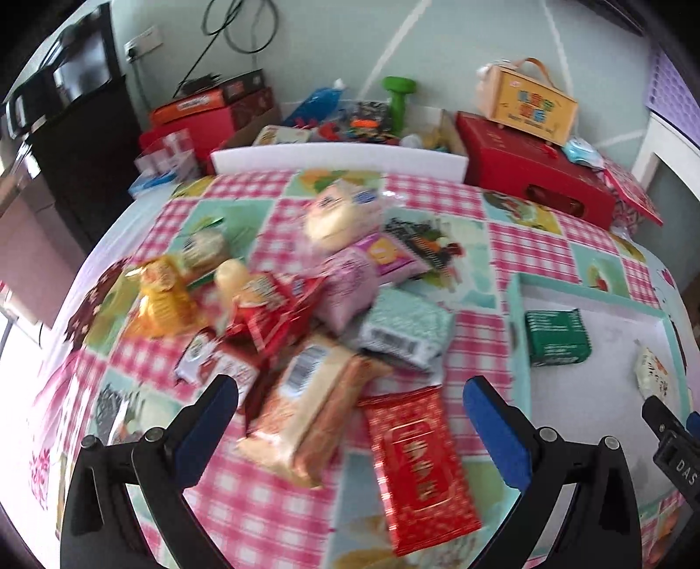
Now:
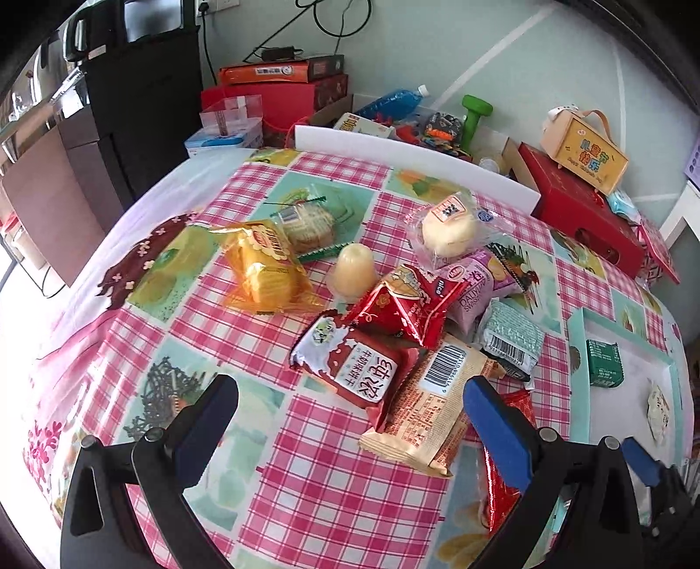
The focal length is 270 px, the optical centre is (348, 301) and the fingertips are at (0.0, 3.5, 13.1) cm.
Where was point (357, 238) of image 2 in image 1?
[250, 252]
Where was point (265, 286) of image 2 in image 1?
[156, 315]
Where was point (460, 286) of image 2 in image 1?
[322, 280]
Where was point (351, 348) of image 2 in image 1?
[217, 360]
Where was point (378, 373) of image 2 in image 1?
[239, 380]
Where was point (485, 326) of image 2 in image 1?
[366, 319]
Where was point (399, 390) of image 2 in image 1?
[263, 396]
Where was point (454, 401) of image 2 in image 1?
[306, 405]
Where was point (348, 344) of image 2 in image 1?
[215, 356]
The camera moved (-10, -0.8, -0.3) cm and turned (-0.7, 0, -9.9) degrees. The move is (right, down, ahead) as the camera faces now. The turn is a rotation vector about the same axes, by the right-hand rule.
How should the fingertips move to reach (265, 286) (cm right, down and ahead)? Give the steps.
Match in image 1: (156, 315)
Lens distortion: too large to triangulate
Estimated depth ≈ 18.2 cm
Right of the camera ≈ -5.8 cm
Down from the camera ≈ -1.0 cm
Offset = (right, down, depth) - fingertips = (-5.8, -1.0, 18.2) - (0.0, 3.5, 13.1) = (-5.8, -4.5, 5.1) cm
Between the fingers? no
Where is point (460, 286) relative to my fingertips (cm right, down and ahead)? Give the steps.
Match in image 1: (322, 280)
Lens distortion: small
With the camera's turn undone = (322, 280) rotated by (0.7, 0, 9.9) degrees = (326, 273)
Disparity in x = 326 - 460 = -134 px
Pixels from centre = 326 - 348 = -22 px
Depth = (focal length × move right - pixels from centre × move ahead) / disparity = (270 × (-10) - (-22) × (-0.3)) / (-134) = (-2700 - 6.6) / (-134) = -2706.6 / (-134) = 20.2 cm
Right of the camera ≈ 8.9 cm
Down from the camera ≈ -1.2 cm
Offset = (right, down, depth) - fingertips = (8.9, -1.2, 20.2) - (0.0, 3.5, 13.1) = (8.9, -4.7, 7.1) cm
Between the fingers? no
